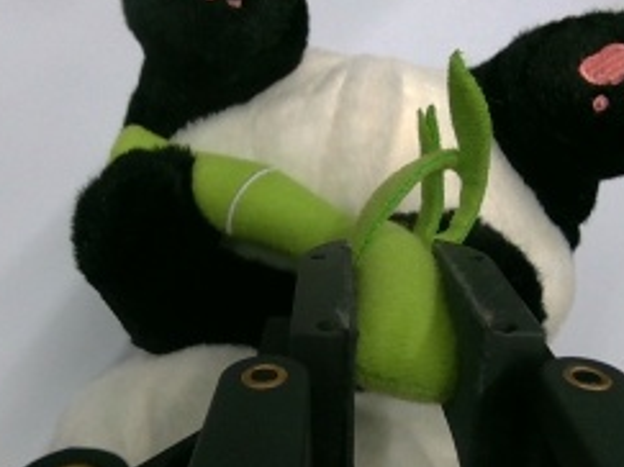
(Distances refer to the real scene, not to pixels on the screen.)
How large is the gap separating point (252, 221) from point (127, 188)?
0.088ft

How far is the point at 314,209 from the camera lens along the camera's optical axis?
116 millimetres

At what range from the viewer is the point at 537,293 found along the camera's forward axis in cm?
12.4

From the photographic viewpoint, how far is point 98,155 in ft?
0.835

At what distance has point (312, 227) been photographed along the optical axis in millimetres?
114

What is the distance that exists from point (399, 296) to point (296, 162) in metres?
0.050

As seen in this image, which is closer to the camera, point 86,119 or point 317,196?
point 317,196

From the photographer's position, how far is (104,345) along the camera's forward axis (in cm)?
22.3

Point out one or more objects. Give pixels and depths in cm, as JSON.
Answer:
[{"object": "green stalk", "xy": [401, 293], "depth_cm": 9.2}]

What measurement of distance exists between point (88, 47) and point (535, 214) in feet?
0.762

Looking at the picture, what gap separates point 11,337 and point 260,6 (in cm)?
16.7

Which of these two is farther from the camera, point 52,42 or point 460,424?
point 52,42

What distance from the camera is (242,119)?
0.479ft

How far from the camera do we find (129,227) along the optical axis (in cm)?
12.4

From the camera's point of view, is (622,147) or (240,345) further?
(240,345)

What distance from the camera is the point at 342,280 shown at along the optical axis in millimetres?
88

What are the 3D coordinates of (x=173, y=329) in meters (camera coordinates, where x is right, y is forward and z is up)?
(-0.037, 0.150, -0.026)

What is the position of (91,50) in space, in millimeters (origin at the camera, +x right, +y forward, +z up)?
(-107, 276, 89)
